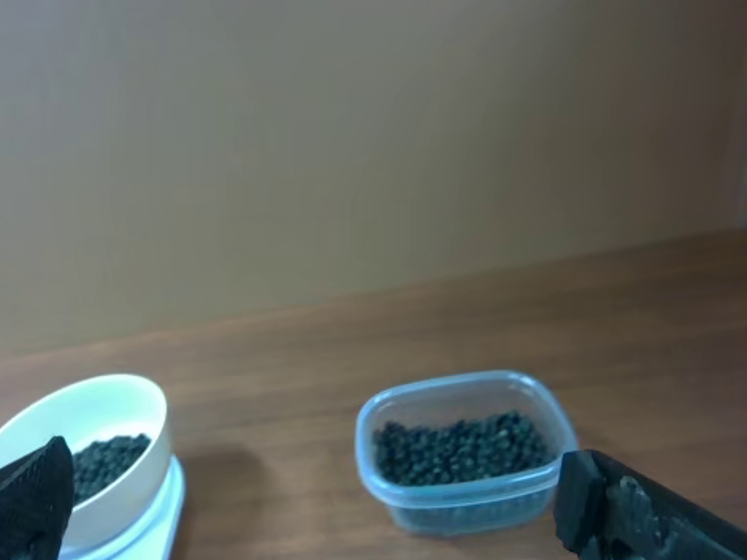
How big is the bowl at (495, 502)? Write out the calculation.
Actual size ≈ 15.8 cm
Opposite edges: (359, 468), (574, 437)
Size in the image = √((574 - 359)² + (468 - 437)²) = 217 px
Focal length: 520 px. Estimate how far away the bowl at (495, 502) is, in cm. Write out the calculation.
Depth = focal length · actual size / size in the image = 520 · 15.8 / 217 = 37.9 cm
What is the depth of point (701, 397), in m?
0.47
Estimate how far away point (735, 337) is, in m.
0.52
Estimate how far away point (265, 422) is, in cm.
55.1
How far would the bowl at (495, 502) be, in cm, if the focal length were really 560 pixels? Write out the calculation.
Depth = focal length · actual size / size in the image = 560 · 15.8 / 217 = 40.8 cm
